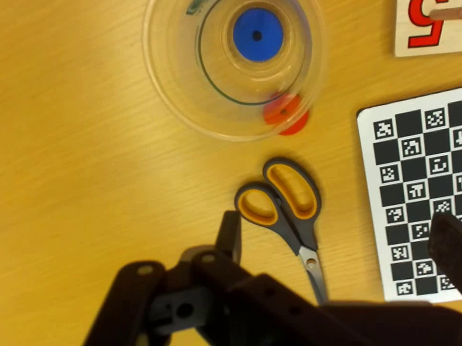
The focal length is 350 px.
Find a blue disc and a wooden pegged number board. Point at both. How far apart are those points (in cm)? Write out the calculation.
Blue disc: pixel (259, 30), depth: about 25.7 cm
Wooden pegged number board: pixel (442, 25), depth: about 25.1 cm
Difference in the image plane: about 13.1 cm
Depth difference = 25.7 - 25.1 = 0.6 cm
Distance = sqrt(difference in the image plane^2 + depth difference^2) = sqrt(13.1^2 + 0.6^2) = 13.1 cm
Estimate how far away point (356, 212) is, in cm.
33.2
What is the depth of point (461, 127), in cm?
28.3
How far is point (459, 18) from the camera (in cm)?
24.9
